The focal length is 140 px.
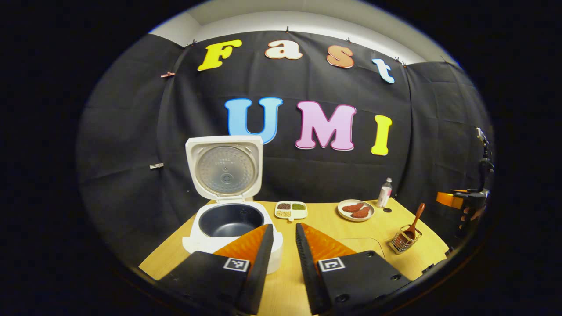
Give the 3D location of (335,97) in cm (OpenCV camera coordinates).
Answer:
(31.4, -42.4, 69.1)

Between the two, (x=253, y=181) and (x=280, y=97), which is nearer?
(x=253, y=181)

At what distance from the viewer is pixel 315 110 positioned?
715mm

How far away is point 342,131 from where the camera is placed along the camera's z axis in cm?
72.8

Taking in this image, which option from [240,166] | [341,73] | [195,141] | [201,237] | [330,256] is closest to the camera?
[330,256]

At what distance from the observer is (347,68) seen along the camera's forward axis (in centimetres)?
64.2

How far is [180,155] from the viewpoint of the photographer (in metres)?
0.76

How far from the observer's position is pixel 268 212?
2.149 ft

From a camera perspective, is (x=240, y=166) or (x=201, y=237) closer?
(x=201, y=237)

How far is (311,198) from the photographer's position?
81.0 centimetres

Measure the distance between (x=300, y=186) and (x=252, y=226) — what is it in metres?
0.42

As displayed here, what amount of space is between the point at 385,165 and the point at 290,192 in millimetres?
669

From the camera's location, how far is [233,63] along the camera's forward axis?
65.8cm

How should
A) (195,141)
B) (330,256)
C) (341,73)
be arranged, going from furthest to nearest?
(341,73) > (195,141) > (330,256)

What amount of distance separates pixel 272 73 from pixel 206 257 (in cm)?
91.6

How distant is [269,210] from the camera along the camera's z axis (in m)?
0.68

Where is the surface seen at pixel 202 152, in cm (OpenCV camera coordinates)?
(-24.4, -3.5, 38.7)

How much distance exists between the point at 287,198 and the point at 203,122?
74.4 cm

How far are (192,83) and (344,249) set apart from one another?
3.613ft

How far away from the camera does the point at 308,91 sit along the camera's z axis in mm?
698

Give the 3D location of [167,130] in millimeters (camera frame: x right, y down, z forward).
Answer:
(-758, -243, 689)

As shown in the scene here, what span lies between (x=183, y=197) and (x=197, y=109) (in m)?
0.70

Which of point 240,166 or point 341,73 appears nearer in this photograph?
point 240,166
